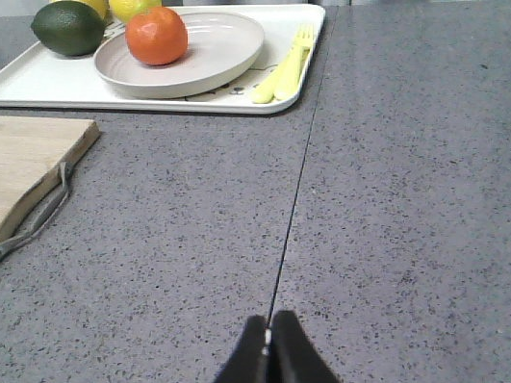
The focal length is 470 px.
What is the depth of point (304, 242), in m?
0.344
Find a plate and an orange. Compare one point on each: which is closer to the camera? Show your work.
Plate: at (225, 40), depth ≈ 61.5 cm
Orange: at (157, 34), depth ≈ 53.1 cm
Depths: 53.1 < 61.5
Closer: orange
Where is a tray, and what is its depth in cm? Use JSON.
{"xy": [41, 79], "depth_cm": 58.4}
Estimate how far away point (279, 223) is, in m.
0.360
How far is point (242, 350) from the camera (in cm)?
9.3
